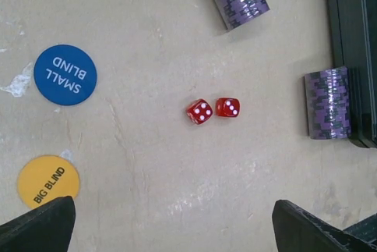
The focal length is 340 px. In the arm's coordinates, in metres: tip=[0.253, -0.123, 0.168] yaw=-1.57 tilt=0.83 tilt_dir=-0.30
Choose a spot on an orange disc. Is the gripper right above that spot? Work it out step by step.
Orange disc: at (47, 181)
Going straight down, the gripper lands at: (124, 167)
Gap right in the image: about -0.063 m
Gap up in the image: about -0.010 m
Image right, in the arm's axes = (cos(yaw), sin(yaw)) = (cos(-1.57), sin(-1.57)) = (0.001, -1.000)
Image up, in the arm's axes = (-sin(yaw), cos(yaw)) = (1.000, 0.001)
Move = gap right * image right + gap up * image up = -0.063 * (0.001, -1.000) + (-0.010) * (1.000, 0.001) = (-0.010, 0.063) m
Goal = tip + move = (0.253, -0.123) + (-0.010, 0.063) = (0.243, -0.060) m
Distance to move = sqrt((-0.010)^2 + 0.063^2) = 0.064 m
Lined up (within 0.02 m)? 0.064 >= 0.02, so no
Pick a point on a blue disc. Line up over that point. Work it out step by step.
Blue disc: at (65, 75)
Going straight down, the gripper lands at: (124, 167)
Gap right in the image: about -0.049 m
Gap up in the image: about 0.077 m
Image right, in the arm's axes = (cos(yaw), sin(yaw)) = (cos(-1.57), sin(-1.57)) = (0.001, -1.000)
Image up, in the arm's axes = (-sin(yaw), cos(yaw)) = (1.000, 0.001)
Move = gap right * image right + gap up * image up = -0.049 * (0.001, -1.000) + 0.077 * (1.000, 0.001) = (0.077, 0.049) m
Goal = tip + move = (0.253, -0.123) + (0.077, 0.049) = (0.330, -0.074) m
Distance to move = sqrt(0.077^2 + 0.049^2) = 0.091 m
Lined up to begin with (within 0.02 m)? 0.091 >= 0.02, so no
